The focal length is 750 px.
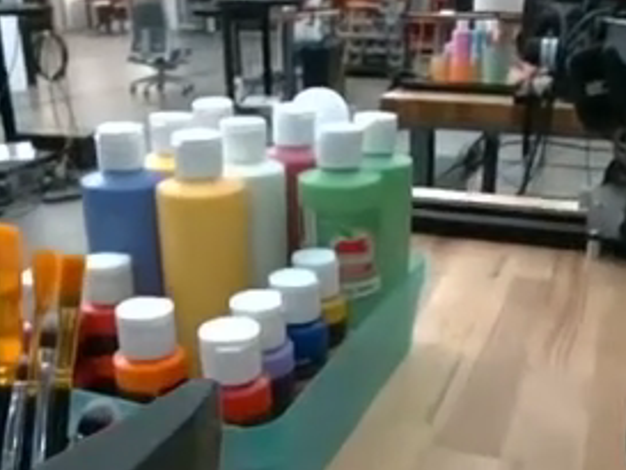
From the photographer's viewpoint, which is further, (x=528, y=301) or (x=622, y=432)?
(x=528, y=301)

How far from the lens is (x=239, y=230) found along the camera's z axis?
40.3 cm

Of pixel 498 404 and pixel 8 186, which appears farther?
pixel 8 186

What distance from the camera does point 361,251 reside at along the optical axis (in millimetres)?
434

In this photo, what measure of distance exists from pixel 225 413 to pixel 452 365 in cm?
17.5

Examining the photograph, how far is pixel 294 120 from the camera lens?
0.453 meters

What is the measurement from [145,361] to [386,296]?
0.160m

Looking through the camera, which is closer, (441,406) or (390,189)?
(441,406)

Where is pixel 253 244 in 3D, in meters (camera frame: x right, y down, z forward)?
(-0.032, 0.006, 0.411)

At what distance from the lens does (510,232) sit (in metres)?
0.652

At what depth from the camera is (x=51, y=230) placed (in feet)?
10.537

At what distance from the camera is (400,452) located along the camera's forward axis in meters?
0.363

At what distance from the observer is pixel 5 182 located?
3.476 meters

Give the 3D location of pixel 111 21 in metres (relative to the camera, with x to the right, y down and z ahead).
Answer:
(-1.121, -1.185, 4.360)

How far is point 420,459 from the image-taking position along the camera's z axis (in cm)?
35.7

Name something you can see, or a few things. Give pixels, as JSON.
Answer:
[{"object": "paintbrushes", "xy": [17, 319]}]

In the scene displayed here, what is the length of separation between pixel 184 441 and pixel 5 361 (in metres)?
0.179

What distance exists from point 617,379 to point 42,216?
10.812 ft
